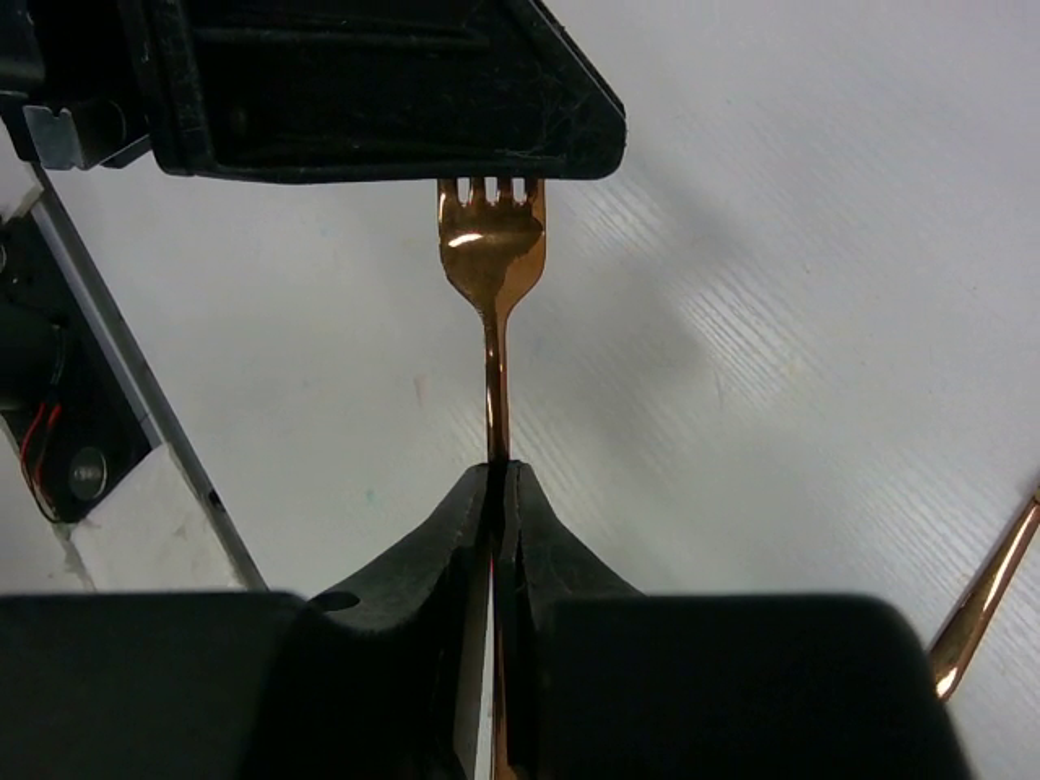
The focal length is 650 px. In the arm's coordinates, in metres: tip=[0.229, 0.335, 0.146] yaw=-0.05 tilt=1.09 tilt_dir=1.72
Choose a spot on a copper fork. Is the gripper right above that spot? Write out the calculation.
Copper fork: at (493, 242)
Spot straight below the gripper: (616, 491)
Offset right in the picture ≈ 0.009 m (as if seen from straight overhead; perspective puts the point's pixel left of the landing spot)
Offset up in the picture ≈ 0.047 m
Picture right, in the arm's axes = (cos(yaw), sin(yaw)) = (cos(-0.05), sin(-0.05)) = (0.999, -0.050)
Picture up, in the arm's axes = (-sin(yaw), cos(yaw)) = (0.050, 0.999)
Move = offset right × picture right + offset up × picture up = 0.009 × (0.999, -0.050) + 0.047 × (0.050, 0.999) = (0.011, 0.047) m
Target = tip + move = (0.229, 0.335) + (0.011, 0.047) = (0.240, 0.382) m
Length of the move = √(0.011² + 0.047²) = 0.048 m
Lined up (within 0.02 m)? 0.048 ≥ 0.02, so no
